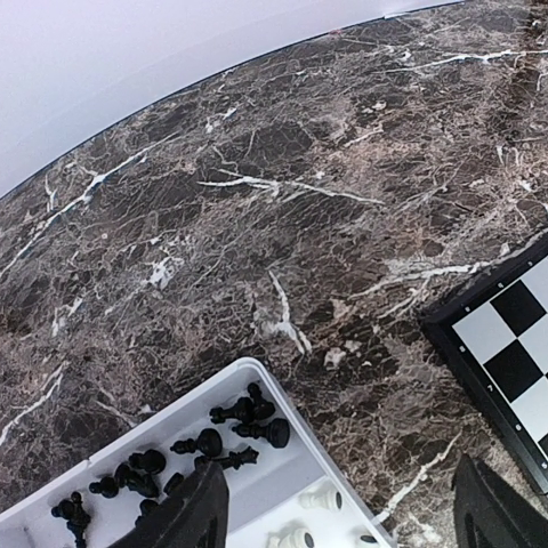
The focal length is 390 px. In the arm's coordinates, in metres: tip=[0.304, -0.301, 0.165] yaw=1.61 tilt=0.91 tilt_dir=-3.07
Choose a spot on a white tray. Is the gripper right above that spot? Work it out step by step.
White tray: at (266, 488)
Spot straight below the gripper: (351, 475)
Error right in the picture ≈ -0.054 m
Error up in the picture ≈ -0.009 m
Picture right, in the arm's axes = (cos(yaw), sin(yaw)) = (cos(1.61), sin(1.61)) = (-0.039, 0.999)
Picture up, in the arm's axes = (-sin(yaw), cos(yaw)) = (-0.999, -0.039)
Move = error right · picture right + error up · picture up = -0.054 · (-0.039, 0.999) + (-0.009) · (-0.999, -0.039) = (0.011, -0.054) m
New position = tip + move = (0.304, -0.301) + (0.011, -0.054) = (0.315, -0.355) m
Distance to move = √(0.011² + (-0.054)²) = 0.055 m
Lined up (within 0.02 m)? 0.055 ≥ 0.02, so no
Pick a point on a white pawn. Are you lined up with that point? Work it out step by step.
White pawn: at (327, 499)
Spot straight below the gripper: (351, 475)
Error right in the picture ≈ -0.016 m
Error up in the picture ≈ -0.015 m
Picture right, in the arm's axes = (cos(yaw), sin(yaw)) = (cos(1.61), sin(1.61)) = (-0.039, 0.999)
Picture up, in the arm's axes = (-sin(yaw), cos(yaw)) = (-0.999, -0.039)
Move = error right · picture right + error up · picture up = -0.016 · (-0.039, 0.999) + (-0.015) · (-0.999, -0.039) = (0.016, -0.015) m
New position = tip + move = (0.304, -0.301) + (0.016, -0.015) = (0.320, -0.316) m
Distance to move = √(0.016² + (-0.015)²) = 0.022 m
Lined up (within 0.02 m)? 0.022 ≥ 0.02, so no
